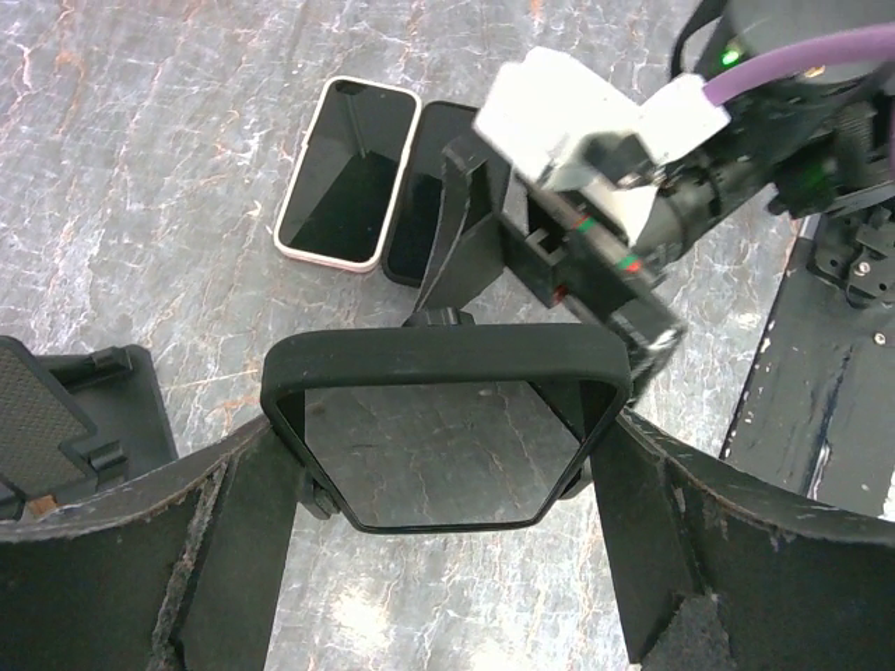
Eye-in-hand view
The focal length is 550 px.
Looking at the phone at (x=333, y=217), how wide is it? about 7.7 centimeters
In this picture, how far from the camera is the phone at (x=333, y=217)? about 38.8 centimeters
